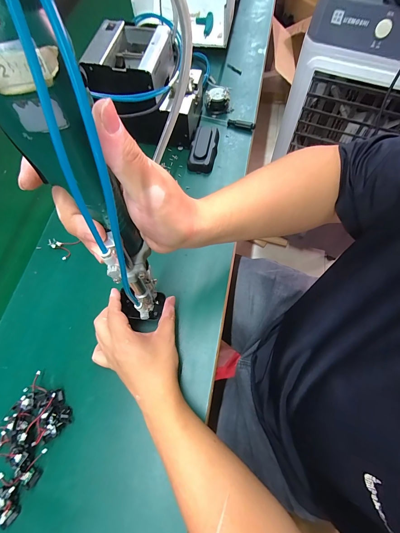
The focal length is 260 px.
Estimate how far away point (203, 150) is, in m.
0.498
